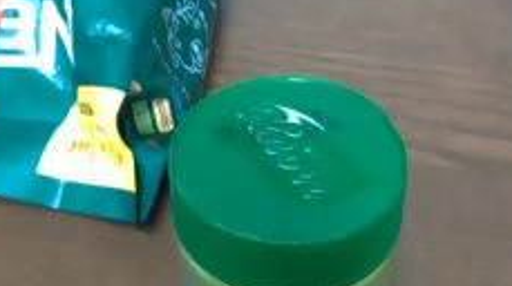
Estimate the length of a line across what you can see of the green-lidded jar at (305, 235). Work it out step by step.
Actual span ≈ 6.0 cm
Endpoints: (177, 235), (399, 235)
Span in pixels = 399 − 177 = 222 px
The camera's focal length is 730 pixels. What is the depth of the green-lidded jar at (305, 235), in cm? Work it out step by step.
Distance = focal length × actual span / span in pixels = 730 × 6.0 / 222 = 19.7 cm
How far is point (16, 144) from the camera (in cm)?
29.0
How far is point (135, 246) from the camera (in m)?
0.283
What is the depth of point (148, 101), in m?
0.280
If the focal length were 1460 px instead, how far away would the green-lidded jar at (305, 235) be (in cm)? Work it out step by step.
Distance = focal length × actual span / span in pixels = 1460 × 6.0 / 222 = 39.5 cm
